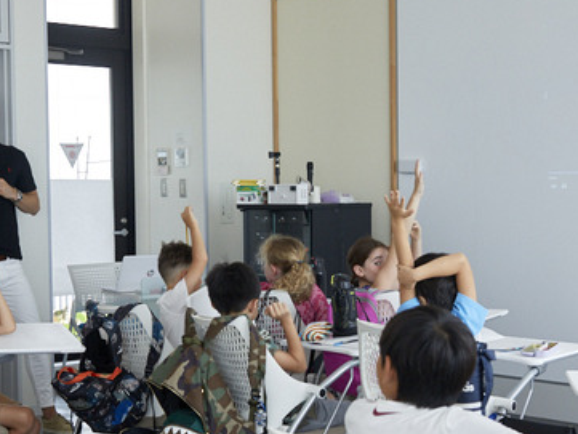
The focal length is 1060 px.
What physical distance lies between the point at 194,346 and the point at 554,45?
3377 millimetres

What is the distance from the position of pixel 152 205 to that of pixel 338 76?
6.09 ft

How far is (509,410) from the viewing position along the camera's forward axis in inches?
122

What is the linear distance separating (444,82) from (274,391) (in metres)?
3.62

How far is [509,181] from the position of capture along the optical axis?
21.8ft

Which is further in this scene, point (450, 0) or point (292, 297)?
point (450, 0)

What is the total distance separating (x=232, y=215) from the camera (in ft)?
26.6

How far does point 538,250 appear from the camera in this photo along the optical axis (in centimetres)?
651

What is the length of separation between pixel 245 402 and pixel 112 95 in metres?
4.93

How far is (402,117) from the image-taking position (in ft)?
24.0

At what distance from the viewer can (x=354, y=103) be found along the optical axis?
7679 mm

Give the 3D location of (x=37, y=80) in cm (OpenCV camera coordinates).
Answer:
(-158, -86, 680)

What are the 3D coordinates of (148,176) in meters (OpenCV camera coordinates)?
(-1.12, -0.32, 8.52)

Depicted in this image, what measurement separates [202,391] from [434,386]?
1888 mm

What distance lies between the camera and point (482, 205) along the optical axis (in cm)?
682

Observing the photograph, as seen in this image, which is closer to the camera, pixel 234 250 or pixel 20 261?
pixel 20 261

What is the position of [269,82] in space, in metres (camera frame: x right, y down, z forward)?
(-0.15, -1.05, 8.35)

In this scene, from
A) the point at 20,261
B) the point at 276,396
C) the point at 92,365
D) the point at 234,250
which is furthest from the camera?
the point at 234,250

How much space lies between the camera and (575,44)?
20.7ft

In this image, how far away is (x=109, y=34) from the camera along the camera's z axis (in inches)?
333

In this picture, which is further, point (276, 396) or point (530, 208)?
point (530, 208)

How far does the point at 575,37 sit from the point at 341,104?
199 centimetres

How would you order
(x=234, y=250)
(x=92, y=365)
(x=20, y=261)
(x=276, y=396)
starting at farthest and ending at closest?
(x=234, y=250) > (x=20, y=261) > (x=92, y=365) > (x=276, y=396)
